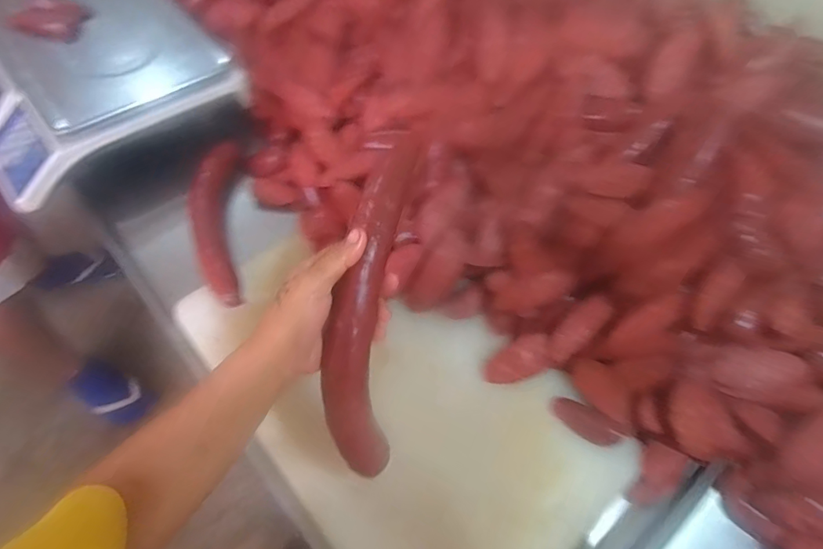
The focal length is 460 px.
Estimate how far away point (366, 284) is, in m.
0.34
